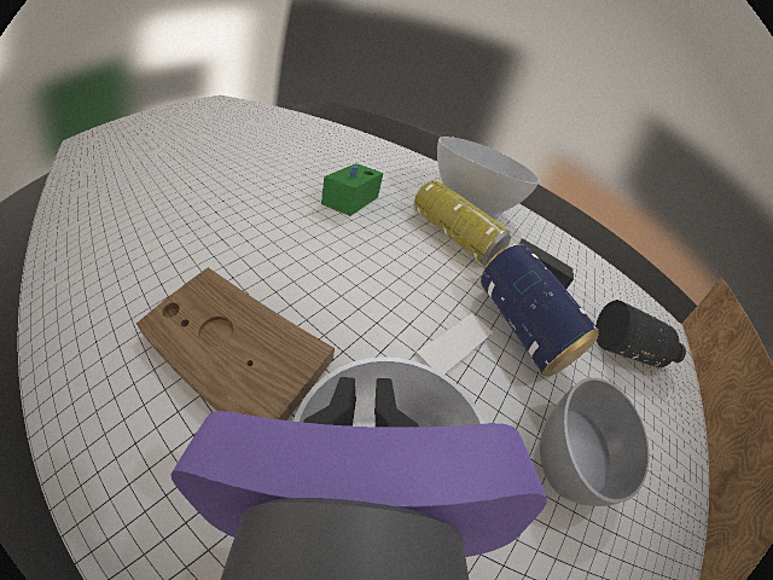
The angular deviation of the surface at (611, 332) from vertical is 0°.
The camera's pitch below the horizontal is 43°.
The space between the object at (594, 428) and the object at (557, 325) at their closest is 23 millimetres.
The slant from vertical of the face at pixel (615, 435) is 20°.
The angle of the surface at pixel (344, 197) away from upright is 0°.
